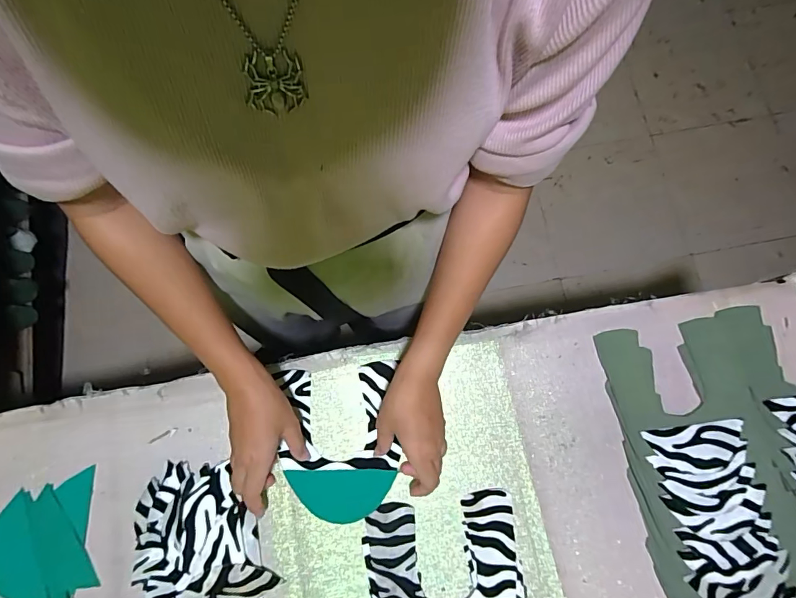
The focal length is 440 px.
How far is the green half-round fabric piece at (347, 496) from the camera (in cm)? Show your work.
Edges: (284, 475), (397, 472)
True size ~ 12.1 cm
Size in the image = sqrt((397 - 284)**2 + (475 - 472)**2) = 113 px
Depth = focal length * true size / size in the image = 440 * 12.1 / 113 = 47.1 cm
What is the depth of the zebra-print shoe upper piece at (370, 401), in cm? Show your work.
Edges: (278, 451), (401, 451)
True size ~ 13.6 cm
Size in the image = 401 - 278 = 123 px
Depth = focal length * true size / size in the image = 440 * 13.6 / 123 = 48.7 cm
